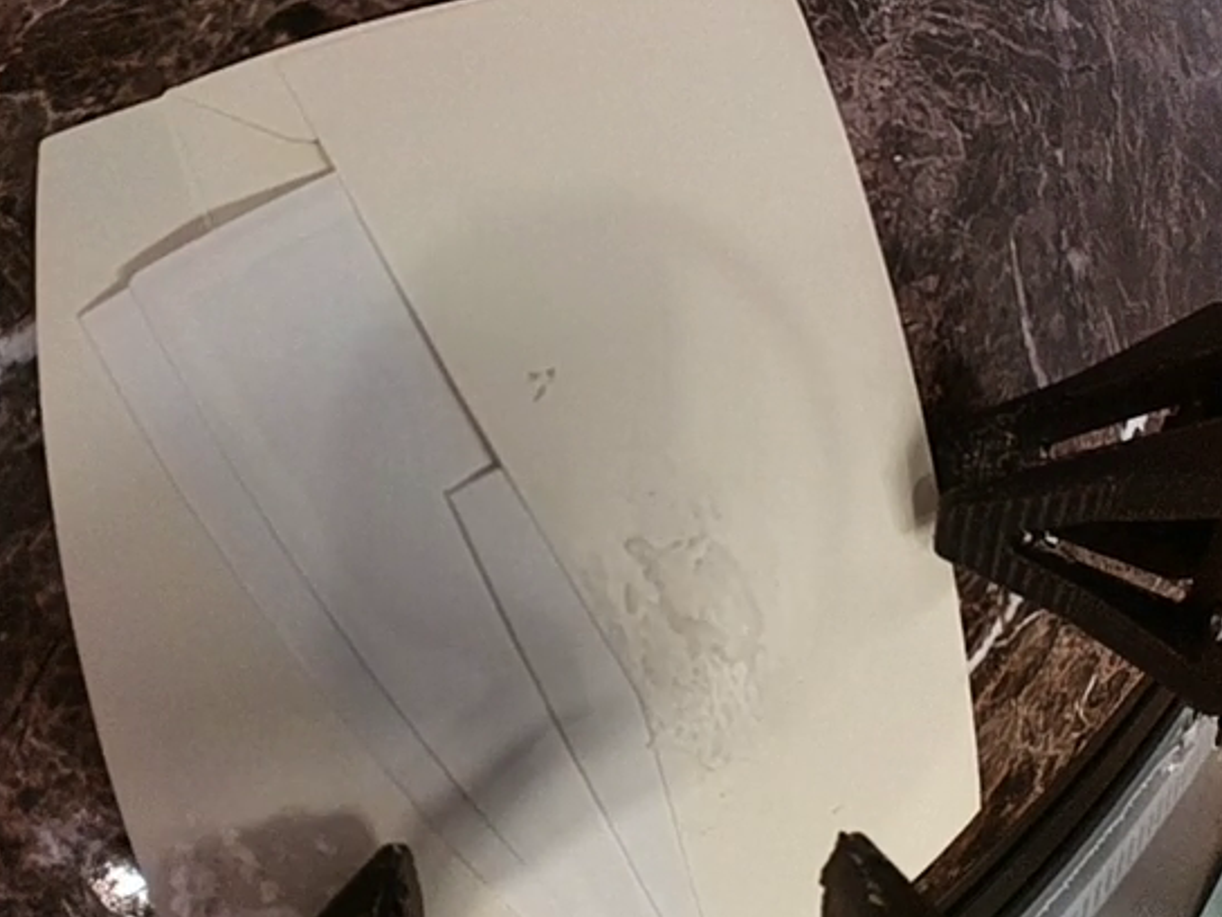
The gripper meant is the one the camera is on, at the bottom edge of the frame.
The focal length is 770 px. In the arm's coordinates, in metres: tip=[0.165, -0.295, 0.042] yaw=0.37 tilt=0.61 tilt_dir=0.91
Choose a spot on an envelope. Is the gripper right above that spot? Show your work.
Envelope: pixel (594, 174)
Going straight down, the gripper lands at: (532, 790)
Error right in the image ~ 0.014 m
Error up in the image ~ 0.097 m
Image right, in the arm's axes = (cos(yaw), sin(yaw)) = (cos(0.37), sin(0.37)) = (0.932, 0.362)
Image up, in the arm's axes = (-sin(yaw), cos(yaw)) = (-0.362, 0.932)
Move = error right * image right + error up * image up = 0.014 * (0.932, 0.362) + 0.097 * (-0.362, 0.932) = (-0.022, 0.095) m
Target = tip + move = (0.165, -0.295) + (-0.022, 0.095) = (0.143, -0.200) m
Length of the move = sqrt((-0.022)**2 + 0.095**2) = 0.098 m
Lined up (within 0.02 m)? 0.098 >= 0.02, so no
